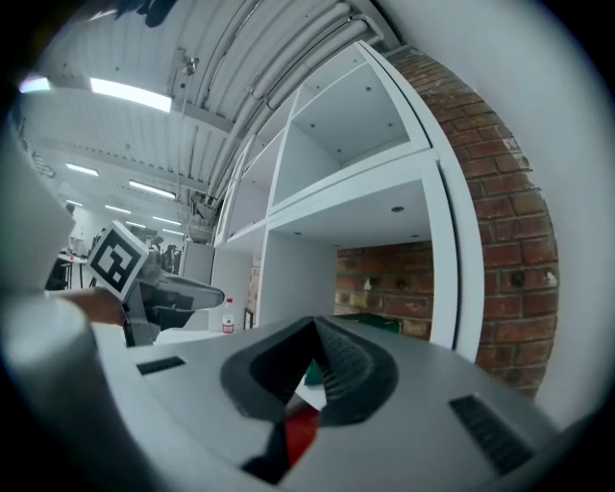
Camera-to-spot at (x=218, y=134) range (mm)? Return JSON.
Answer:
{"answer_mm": 1443}
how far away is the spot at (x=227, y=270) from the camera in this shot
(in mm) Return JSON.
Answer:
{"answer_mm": 810}
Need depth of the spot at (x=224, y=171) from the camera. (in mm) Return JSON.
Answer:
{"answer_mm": 2054}
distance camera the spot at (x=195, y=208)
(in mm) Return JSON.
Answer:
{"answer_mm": 3137}
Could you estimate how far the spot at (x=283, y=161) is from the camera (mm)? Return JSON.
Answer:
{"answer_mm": 317}
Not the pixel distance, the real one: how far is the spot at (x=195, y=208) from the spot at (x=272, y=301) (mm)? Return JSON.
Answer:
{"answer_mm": 4221}
